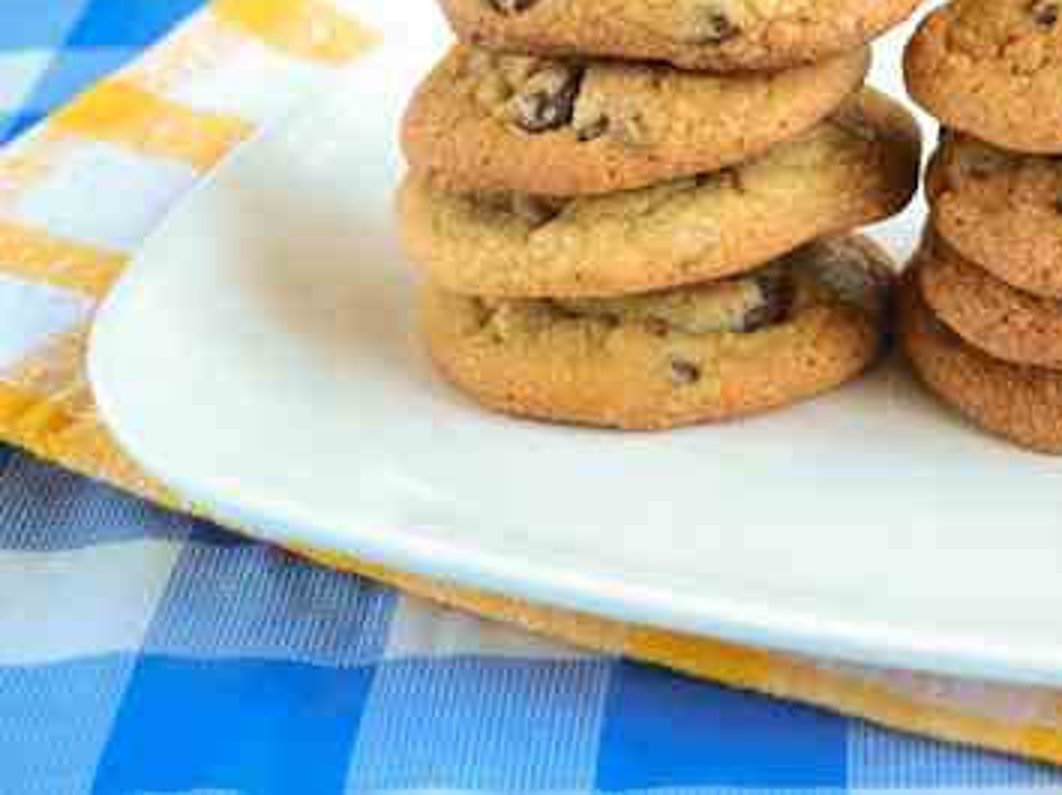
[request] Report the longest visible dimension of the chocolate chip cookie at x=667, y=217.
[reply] about 65 mm
